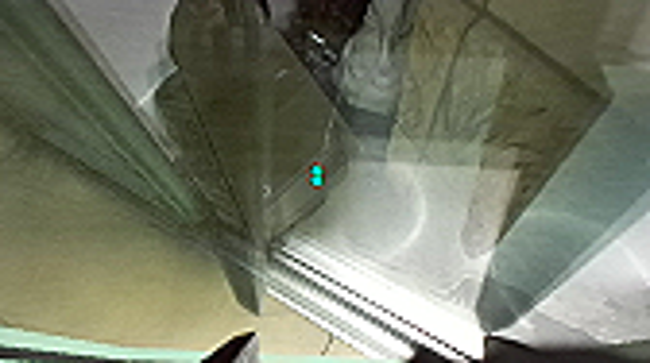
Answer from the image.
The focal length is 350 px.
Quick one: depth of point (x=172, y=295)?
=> 1.23 m.
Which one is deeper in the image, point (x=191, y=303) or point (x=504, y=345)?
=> Point (x=191, y=303) is deeper.
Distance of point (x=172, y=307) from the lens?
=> Roughly 1.21 m from the viewpoint.
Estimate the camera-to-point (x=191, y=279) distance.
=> The depth is 1.25 m.
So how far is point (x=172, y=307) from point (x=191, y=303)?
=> 0.06 m
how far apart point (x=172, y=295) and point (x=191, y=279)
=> Roughly 0.08 m in a straight line.
